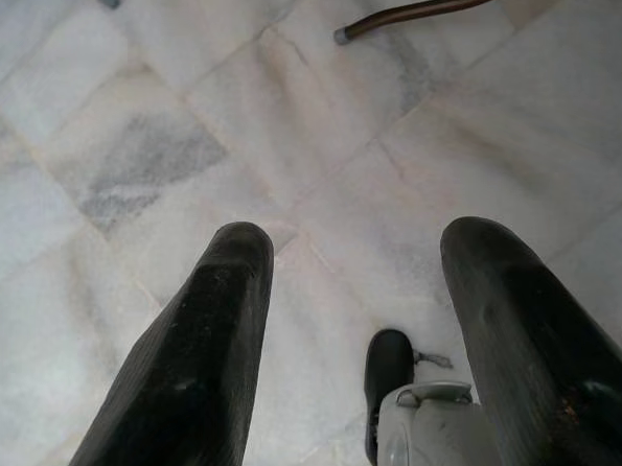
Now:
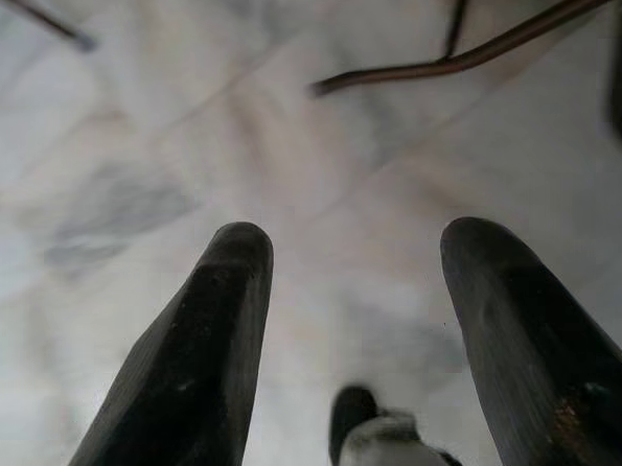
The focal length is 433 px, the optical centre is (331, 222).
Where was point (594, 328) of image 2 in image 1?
on the gripper
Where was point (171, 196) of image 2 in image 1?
[202, 146]
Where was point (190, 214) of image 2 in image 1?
[222, 162]
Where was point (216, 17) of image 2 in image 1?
out of view
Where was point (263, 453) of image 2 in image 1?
[301, 391]
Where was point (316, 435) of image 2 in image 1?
[352, 372]
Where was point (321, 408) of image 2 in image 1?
[356, 346]
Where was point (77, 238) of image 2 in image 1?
[111, 190]
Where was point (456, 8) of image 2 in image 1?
out of view
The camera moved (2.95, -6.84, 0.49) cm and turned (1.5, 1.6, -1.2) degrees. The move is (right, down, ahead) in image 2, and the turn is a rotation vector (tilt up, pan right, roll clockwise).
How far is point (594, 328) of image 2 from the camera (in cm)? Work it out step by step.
Match in image 1: it moves with the camera, so can't triangulate
Depth by eye ≈ 6.3 cm
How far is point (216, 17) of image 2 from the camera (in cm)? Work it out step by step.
Match in image 1: out of view, so can't triangulate
Depth by eye ≈ 77.0 cm
